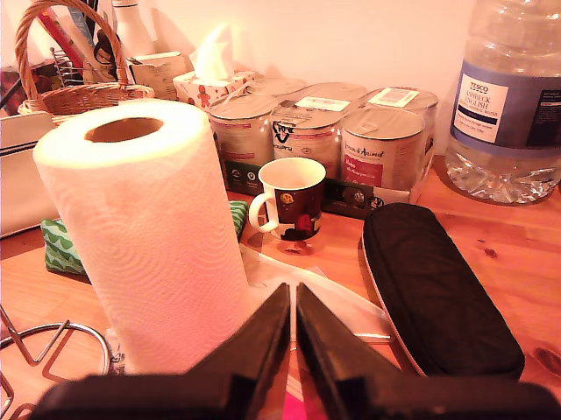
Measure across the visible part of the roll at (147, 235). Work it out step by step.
True size ≈ 10.4 cm
Opposite edges: (83, 264), (227, 199)
Size in the image = sqrt((227 - 83)^2 + (264 - 199)^2) = 158 px
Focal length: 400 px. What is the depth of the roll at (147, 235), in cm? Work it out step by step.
Depth = focal length * true size / size in the image = 400 * 10.4 / 158 = 26.3 cm
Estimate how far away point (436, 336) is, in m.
0.314
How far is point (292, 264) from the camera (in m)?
0.468
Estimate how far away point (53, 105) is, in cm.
68.2
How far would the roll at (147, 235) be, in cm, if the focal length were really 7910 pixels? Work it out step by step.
Depth = focal length * true size / size in the image = 7910 * 10.4 / 158 = 520.7 cm
